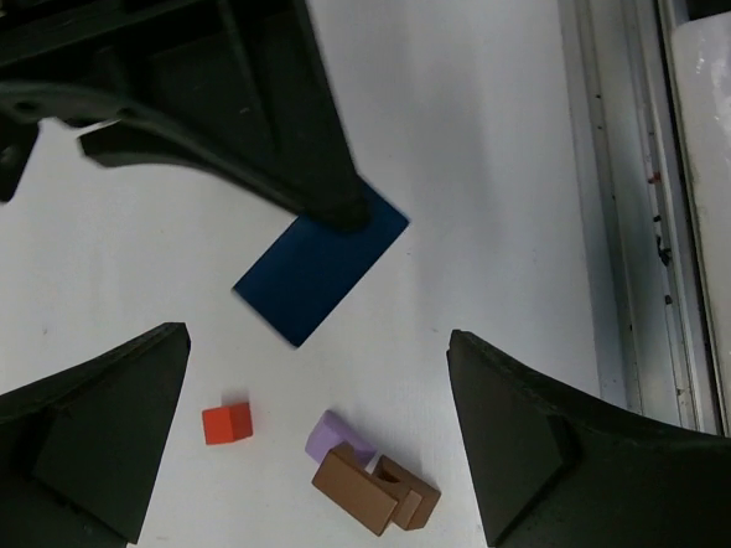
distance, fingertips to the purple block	24.2 centimetres.
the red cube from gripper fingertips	28.3 centimetres.
